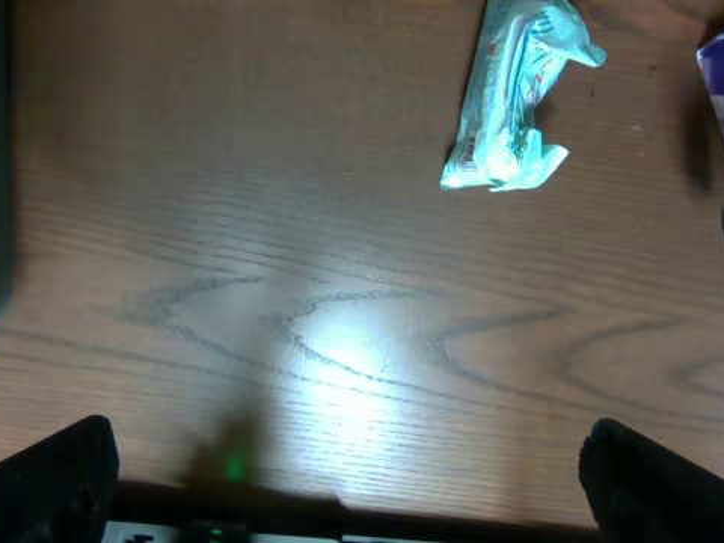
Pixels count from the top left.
* **the teal packet L/R:** right
